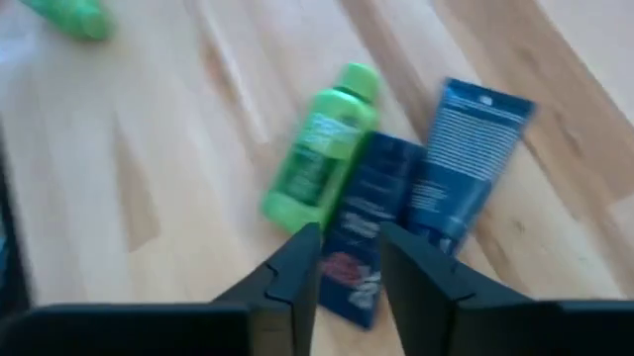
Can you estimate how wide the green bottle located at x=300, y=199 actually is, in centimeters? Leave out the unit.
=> 3.4
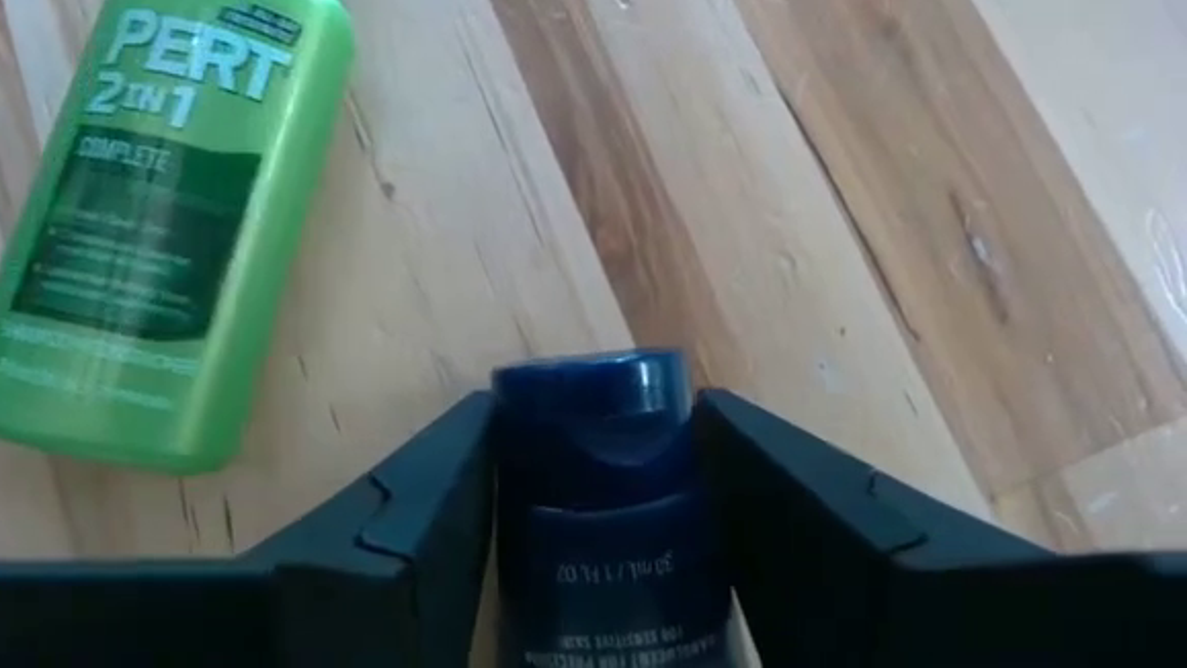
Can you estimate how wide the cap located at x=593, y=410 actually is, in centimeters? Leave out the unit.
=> 2.6
